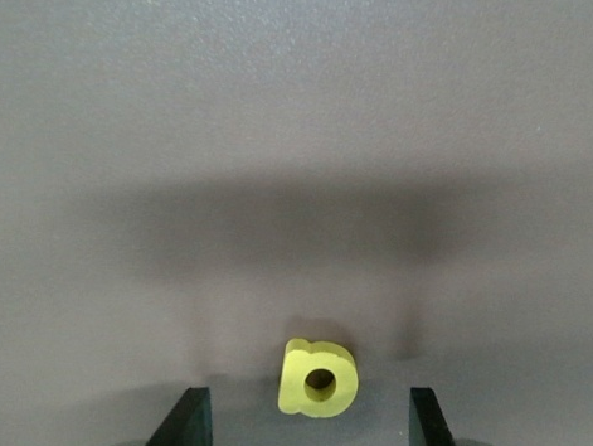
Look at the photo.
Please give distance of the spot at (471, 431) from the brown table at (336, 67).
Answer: about 13.3cm
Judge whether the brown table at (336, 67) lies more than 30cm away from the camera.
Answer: no
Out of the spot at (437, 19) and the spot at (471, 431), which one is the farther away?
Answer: the spot at (471, 431)
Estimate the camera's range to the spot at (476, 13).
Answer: about 13.5cm
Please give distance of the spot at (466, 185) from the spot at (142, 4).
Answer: about 10.7cm
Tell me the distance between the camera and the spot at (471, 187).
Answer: about 14.7cm
